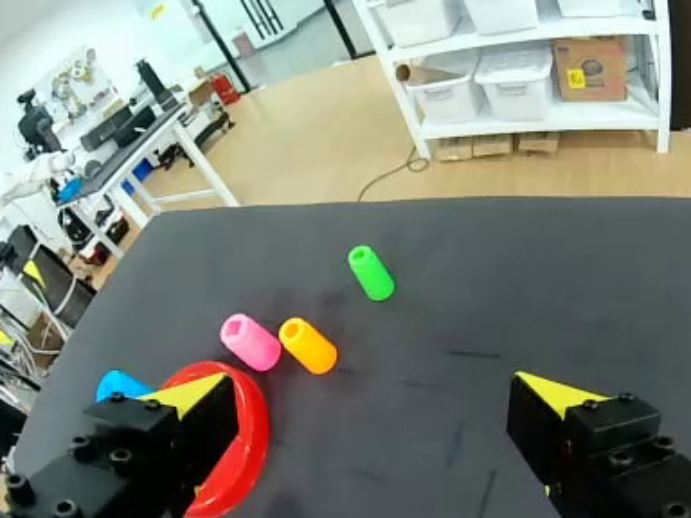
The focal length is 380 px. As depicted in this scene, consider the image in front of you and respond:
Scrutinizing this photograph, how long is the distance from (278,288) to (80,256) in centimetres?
342.1

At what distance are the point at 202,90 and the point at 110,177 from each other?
2320 mm

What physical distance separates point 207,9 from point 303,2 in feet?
3.709

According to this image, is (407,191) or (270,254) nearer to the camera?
(270,254)

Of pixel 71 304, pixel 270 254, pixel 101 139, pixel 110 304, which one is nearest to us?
pixel 270 254

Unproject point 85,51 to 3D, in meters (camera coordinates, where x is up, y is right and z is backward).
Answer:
(2.101, -2.792, -2.838)

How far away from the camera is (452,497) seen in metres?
0.219

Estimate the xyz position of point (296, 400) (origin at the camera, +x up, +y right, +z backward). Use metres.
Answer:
(-0.130, -0.047, -0.333)

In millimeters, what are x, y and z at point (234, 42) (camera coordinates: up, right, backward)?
(2264, -1226, -3441)

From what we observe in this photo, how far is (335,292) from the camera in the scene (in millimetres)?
399

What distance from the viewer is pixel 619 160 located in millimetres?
1181

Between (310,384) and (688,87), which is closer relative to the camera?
(310,384)

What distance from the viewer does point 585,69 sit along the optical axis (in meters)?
1.124

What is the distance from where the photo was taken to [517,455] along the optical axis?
8.52 inches

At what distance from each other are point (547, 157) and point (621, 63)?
0.522m

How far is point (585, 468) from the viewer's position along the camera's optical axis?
0.189 feet

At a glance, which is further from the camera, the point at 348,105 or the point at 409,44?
the point at 348,105

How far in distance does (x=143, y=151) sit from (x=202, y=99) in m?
2.146

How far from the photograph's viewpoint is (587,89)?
1185 millimetres

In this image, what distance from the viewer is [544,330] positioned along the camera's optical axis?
0.266m

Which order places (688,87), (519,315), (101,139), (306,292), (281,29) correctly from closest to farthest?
(519,315), (306,292), (688,87), (101,139), (281,29)

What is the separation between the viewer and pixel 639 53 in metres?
1.078

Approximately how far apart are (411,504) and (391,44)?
1572 millimetres
